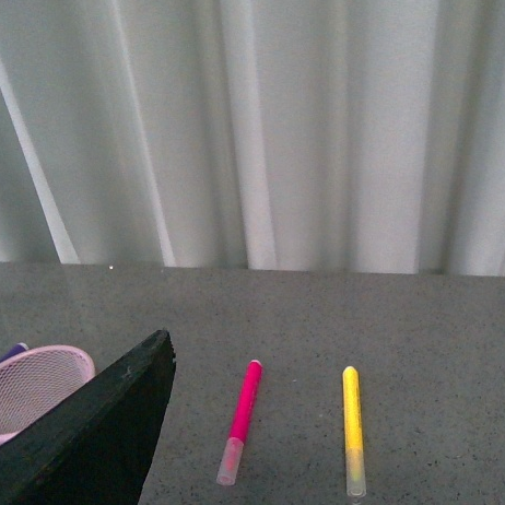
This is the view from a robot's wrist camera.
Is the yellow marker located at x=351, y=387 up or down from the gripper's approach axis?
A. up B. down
B
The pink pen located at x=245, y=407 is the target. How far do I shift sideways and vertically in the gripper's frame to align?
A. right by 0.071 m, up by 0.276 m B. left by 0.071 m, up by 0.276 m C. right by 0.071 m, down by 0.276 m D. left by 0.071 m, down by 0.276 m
D
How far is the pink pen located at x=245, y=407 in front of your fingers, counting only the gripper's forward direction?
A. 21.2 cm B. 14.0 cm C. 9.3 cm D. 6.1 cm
A
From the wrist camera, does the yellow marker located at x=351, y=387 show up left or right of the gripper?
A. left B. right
B
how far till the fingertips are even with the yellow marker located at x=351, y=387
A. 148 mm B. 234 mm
B
